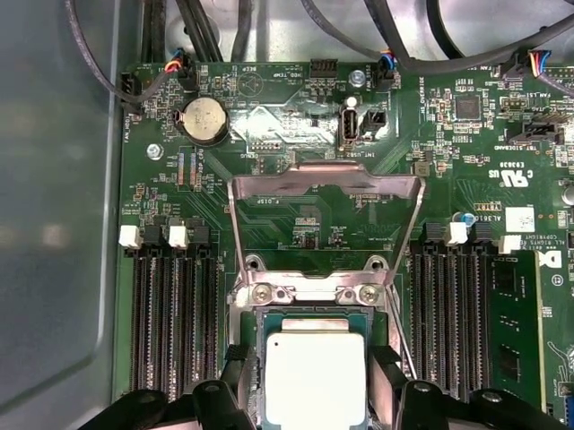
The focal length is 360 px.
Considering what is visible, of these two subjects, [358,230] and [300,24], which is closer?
[358,230]

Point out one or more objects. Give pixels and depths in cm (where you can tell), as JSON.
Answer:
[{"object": "cpu cover", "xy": [327, 176]}, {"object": "coin battery", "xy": [205, 119], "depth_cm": 16.1}]

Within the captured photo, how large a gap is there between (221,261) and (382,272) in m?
0.071

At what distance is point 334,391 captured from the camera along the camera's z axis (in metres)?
0.146

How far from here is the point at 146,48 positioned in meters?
0.183

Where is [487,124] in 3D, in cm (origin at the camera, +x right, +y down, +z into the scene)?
(9.4, -4.5, 16.5)

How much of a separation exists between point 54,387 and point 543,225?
0.691ft

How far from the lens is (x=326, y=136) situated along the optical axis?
166 mm

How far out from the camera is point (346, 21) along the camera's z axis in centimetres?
18.4

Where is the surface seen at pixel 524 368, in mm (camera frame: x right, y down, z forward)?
(89, 56, 131)

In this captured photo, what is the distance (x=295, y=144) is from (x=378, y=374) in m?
0.103

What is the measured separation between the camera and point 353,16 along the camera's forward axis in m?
0.185

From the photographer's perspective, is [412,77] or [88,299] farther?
[412,77]

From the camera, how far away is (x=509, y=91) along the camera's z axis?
0.166 meters

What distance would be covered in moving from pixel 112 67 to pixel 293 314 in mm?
138

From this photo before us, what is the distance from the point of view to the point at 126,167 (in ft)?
0.543

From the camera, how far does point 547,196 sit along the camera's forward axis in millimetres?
162

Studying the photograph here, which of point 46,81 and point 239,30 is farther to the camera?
point 239,30
